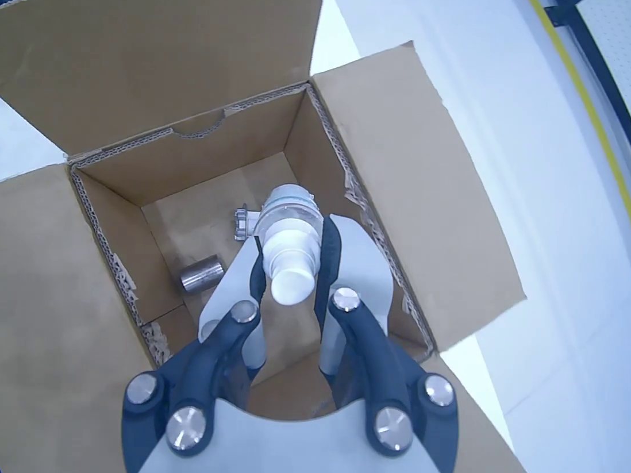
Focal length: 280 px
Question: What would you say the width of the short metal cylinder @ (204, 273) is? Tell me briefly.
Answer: About 3.5 cm.

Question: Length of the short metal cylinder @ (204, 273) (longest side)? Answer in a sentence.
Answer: It comes to about 5.2 cm.

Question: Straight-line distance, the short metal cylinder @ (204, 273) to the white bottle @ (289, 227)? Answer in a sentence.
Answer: They're about 26.0 cm apart.

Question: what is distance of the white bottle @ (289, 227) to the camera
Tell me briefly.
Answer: Roughly 11.8 cm from the viewpoint.

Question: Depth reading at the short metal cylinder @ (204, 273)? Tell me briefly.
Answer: 34.3 cm.

